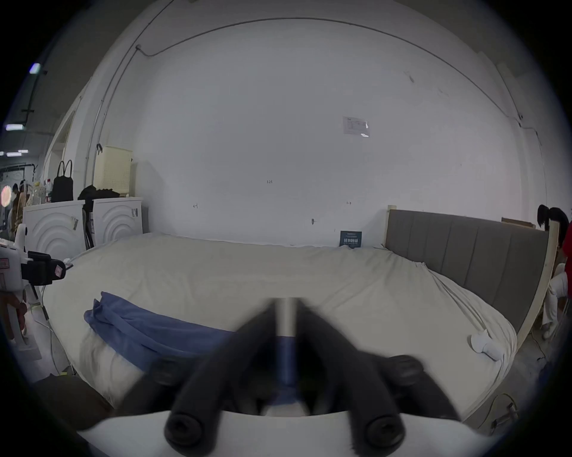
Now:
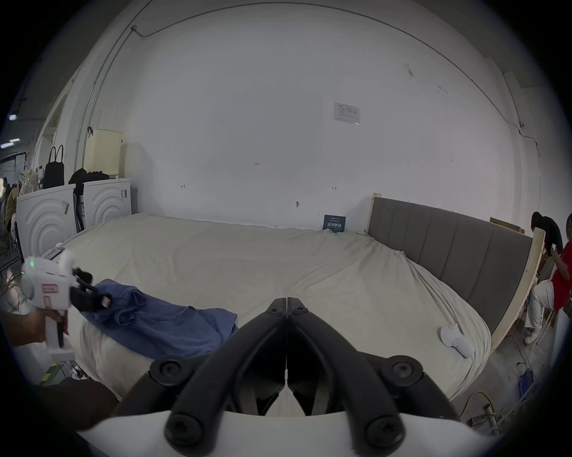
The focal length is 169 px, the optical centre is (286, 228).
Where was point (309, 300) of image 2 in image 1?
[339, 321]
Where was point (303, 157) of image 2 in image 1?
[316, 173]
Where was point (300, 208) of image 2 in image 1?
[315, 225]
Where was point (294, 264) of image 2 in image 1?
[318, 283]
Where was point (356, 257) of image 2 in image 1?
[378, 272]
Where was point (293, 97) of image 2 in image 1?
[302, 113]
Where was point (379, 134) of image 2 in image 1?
[389, 145]
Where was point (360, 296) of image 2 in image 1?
[389, 312]
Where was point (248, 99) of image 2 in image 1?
[258, 117]
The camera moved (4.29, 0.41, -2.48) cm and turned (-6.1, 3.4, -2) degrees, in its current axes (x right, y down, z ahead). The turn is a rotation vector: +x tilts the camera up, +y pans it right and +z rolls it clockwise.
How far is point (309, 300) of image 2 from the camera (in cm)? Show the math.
Match in image 1: (339, 321)
Lens distortion: too large to triangulate
Estimated depth: about 45.2 cm
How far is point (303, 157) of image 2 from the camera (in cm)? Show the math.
Match in image 1: (316, 173)
Lens distortion: small
With the camera's turn undone = (316, 173) rotated by (6.1, -3.4, 2) degrees = (309, 154)
Parallax in x = 309 - 303 = 6 px, too small to triangulate
Estimated depth: about 121.4 cm
